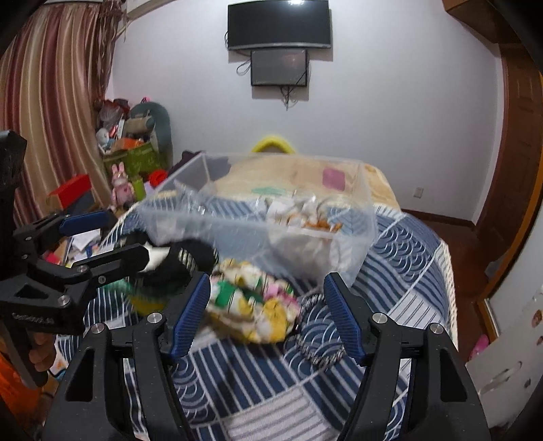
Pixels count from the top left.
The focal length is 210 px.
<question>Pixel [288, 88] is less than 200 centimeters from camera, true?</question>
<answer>yes</answer>
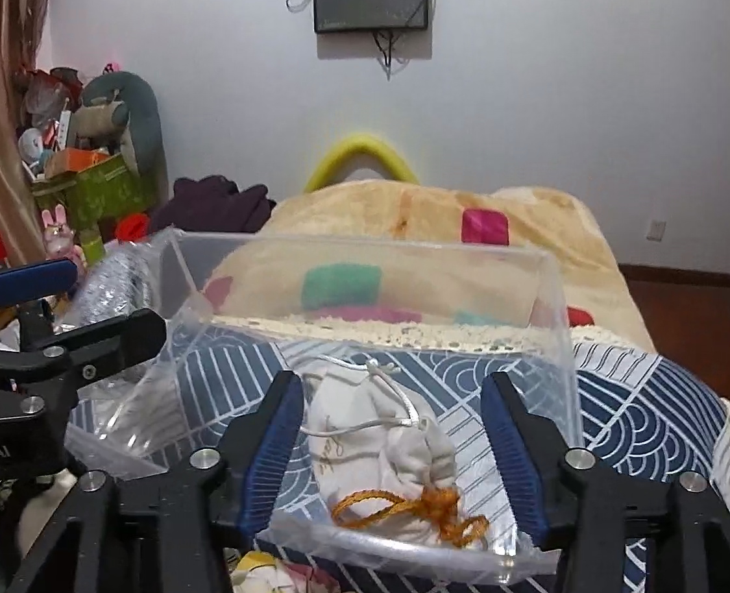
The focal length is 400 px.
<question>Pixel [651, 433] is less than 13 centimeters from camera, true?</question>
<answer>no</answer>
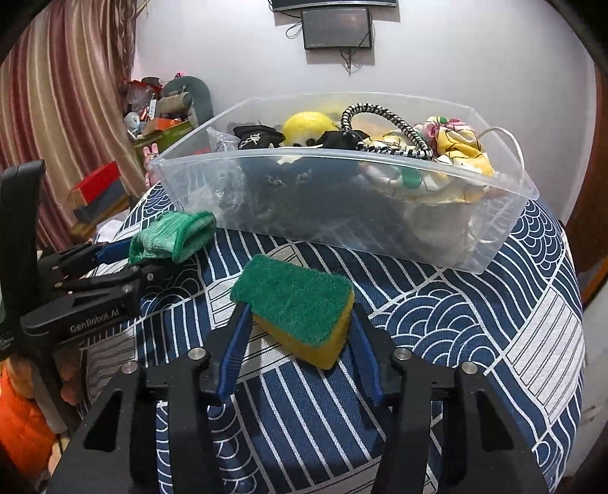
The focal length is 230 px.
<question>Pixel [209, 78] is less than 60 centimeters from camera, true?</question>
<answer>no</answer>
